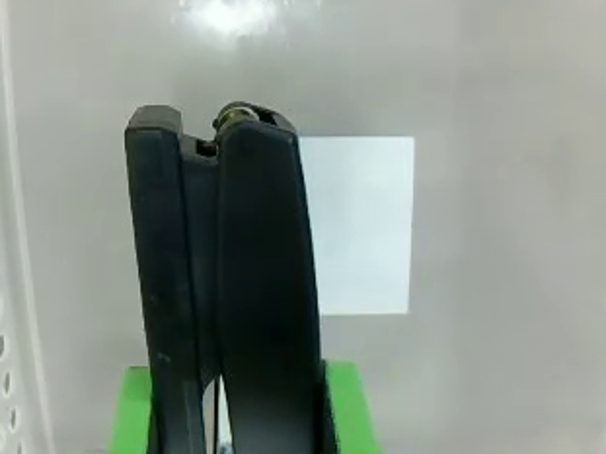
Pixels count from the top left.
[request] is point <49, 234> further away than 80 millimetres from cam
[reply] yes
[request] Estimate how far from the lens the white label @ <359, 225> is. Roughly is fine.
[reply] 193 millimetres from the camera.
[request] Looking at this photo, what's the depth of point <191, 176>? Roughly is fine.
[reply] The depth is 126 millimetres.
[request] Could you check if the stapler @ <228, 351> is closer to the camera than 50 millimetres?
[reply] no
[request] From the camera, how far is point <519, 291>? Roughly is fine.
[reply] It's roughly 199 millimetres from the lens.
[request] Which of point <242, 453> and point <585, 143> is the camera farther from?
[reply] Point <585, 143> is further away.
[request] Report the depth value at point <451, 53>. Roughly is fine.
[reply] I'd say 182 millimetres.
